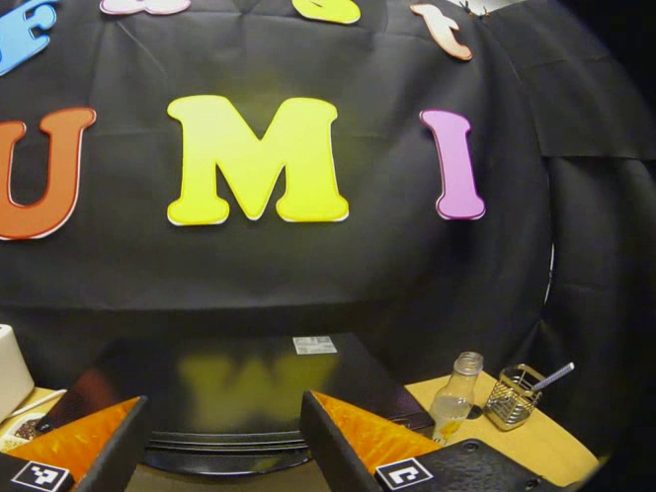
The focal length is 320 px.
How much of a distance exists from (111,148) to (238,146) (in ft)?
0.795

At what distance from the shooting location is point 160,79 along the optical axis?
1.603ft

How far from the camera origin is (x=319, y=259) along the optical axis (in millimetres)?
587

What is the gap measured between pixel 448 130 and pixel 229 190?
0.537 meters

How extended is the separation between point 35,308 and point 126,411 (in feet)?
1.702

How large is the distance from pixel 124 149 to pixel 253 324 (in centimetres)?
44.0

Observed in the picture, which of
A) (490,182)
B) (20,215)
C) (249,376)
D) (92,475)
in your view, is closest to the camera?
(92,475)

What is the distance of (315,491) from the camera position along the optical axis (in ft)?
0.767

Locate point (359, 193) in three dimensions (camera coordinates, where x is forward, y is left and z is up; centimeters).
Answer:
(62.2, -6.6, 11.8)

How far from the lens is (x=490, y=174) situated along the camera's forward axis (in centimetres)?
72.7

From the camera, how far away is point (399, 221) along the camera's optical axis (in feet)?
2.113

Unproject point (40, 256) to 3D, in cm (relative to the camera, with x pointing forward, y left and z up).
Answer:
(38.8, 50.2, -1.2)

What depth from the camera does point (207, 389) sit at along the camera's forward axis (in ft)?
0.745

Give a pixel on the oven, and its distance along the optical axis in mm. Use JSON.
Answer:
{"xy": [231, 389], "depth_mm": 232}

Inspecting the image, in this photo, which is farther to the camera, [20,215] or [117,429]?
[20,215]

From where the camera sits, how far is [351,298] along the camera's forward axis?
0.604 meters

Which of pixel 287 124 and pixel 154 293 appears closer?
pixel 154 293

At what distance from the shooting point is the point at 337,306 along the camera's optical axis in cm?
59.3
